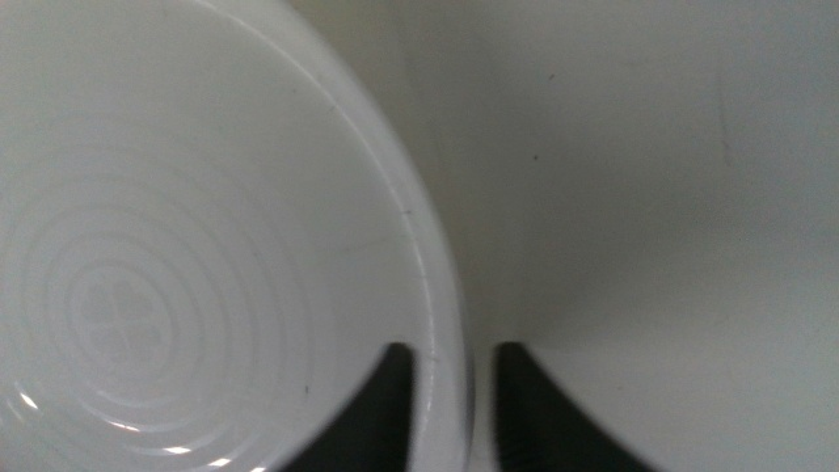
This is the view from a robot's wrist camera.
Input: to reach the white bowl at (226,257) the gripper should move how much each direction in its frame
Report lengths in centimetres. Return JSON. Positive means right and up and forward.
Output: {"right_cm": -4.8, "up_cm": 2.2, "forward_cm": 1.9}
